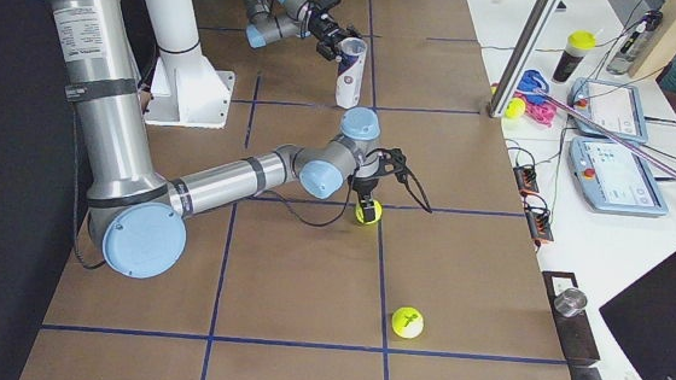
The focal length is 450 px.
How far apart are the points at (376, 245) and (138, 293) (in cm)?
61.0
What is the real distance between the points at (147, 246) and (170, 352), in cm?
45.2
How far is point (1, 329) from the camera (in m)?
1.042
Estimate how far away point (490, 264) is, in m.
1.129
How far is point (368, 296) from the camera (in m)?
1.082
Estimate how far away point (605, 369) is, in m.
1.072
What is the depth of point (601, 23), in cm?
193.7
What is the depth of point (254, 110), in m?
1.455
